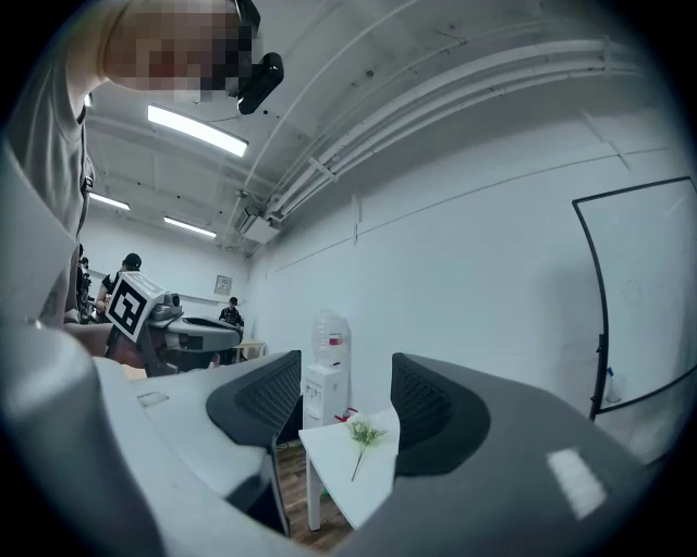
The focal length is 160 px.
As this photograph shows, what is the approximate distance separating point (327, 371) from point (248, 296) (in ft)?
12.17

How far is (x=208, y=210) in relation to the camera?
9.152 ft

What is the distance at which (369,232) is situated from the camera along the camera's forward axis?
1.50 metres

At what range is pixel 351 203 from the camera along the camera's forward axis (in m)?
1.79

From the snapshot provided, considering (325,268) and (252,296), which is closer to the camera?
(325,268)

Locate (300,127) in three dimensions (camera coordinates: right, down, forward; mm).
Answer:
(-601, -1831, 1593)

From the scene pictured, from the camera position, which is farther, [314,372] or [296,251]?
[296,251]

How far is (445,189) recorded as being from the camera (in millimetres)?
1051

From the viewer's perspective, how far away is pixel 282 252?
2.86 meters

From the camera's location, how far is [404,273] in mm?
1169

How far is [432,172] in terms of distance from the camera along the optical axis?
1156 mm

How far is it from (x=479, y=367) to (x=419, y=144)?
6.235 feet

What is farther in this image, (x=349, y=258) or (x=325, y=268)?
(x=325, y=268)

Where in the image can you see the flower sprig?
[363, 435]

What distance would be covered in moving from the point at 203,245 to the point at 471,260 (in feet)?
17.63

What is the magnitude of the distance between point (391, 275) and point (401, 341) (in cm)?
48.7

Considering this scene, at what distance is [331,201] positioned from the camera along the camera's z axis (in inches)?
82.60

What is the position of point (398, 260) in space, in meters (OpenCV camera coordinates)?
(0.380, -0.113, 1.230)
